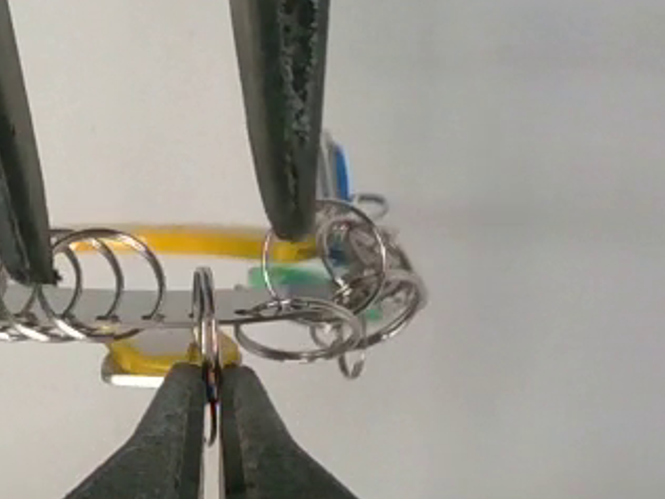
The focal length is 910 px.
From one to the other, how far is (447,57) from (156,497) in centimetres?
40.6

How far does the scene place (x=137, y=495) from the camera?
8.8 centimetres

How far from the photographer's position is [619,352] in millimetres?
529

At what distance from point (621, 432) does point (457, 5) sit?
0.260 metres

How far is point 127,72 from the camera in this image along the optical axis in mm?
416

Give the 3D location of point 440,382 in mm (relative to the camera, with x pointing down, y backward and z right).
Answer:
(72, -495, 56)

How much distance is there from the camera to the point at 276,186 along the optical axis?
0.116 meters

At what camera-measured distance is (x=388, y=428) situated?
0.488 m

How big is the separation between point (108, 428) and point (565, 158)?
0.276 m

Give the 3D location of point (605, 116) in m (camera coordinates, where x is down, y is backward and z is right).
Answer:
(-0.070, -0.503, 0.142)

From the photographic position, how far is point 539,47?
1.590 feet

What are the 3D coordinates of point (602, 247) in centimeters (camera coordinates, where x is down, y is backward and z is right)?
(-0.1, -51.5, 14.5)

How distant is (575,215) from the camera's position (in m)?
0.507

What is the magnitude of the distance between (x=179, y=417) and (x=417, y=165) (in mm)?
370

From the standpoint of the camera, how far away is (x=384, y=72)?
458 millimetres

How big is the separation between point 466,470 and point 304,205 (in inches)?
16.41

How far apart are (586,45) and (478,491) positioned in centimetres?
24.7

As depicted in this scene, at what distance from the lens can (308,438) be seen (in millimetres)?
473
